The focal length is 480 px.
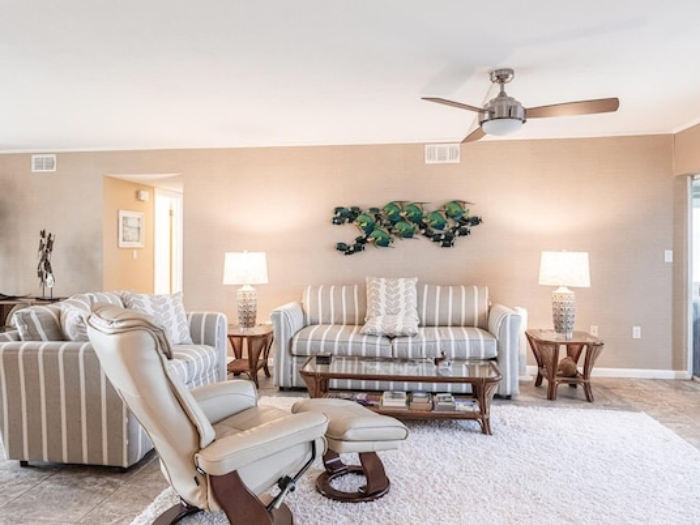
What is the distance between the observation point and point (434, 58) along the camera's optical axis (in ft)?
9.47

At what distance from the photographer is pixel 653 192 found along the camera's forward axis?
4739mm

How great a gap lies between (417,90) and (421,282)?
2.15 m

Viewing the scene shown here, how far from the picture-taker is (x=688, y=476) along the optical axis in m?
2.62

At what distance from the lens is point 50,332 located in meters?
2.78

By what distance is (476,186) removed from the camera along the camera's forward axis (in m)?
4.97

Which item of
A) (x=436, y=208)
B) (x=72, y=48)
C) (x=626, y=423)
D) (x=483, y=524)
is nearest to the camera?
(x=483, y=524)

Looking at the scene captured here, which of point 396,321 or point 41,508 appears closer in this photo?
point 41,508

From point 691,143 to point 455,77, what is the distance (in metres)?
2.71

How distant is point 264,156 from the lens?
5.20 m

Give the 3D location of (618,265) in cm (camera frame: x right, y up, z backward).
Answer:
(267, -3, -479)

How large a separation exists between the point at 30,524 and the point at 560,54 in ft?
12.1

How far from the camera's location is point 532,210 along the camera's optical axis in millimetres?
4901

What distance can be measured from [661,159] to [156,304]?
4857 millimetres

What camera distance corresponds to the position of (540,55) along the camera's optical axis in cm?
286

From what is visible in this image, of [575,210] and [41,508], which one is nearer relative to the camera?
[41,508]

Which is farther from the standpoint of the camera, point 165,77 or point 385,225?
point 385,225

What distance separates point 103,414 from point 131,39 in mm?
2064

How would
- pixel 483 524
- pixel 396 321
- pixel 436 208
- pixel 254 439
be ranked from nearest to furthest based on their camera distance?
pixel 254 439, pixel 483 524, pixel 396 321, pixel 436 208

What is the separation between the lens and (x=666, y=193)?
4725mm

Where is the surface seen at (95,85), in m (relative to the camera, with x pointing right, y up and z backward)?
(-1.81, 1.26, -3.35)

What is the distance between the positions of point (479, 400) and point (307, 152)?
3170mm

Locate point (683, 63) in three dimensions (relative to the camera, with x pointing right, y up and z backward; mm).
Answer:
(2094, 1251, -3014)
